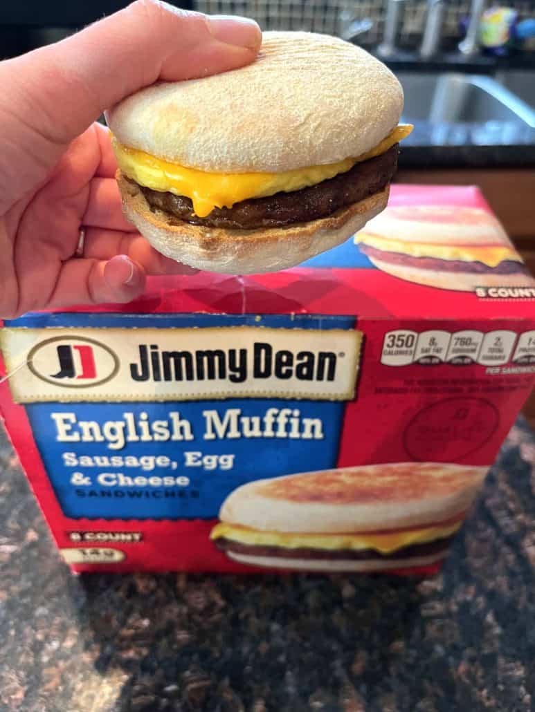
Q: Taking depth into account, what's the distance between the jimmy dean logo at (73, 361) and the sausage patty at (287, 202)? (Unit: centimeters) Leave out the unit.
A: 10.7
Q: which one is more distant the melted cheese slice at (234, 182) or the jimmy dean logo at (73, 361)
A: jimmy dean logo
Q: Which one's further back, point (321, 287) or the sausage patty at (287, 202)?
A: point (321, 287)
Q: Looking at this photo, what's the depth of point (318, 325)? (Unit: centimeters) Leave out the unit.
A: 34.0
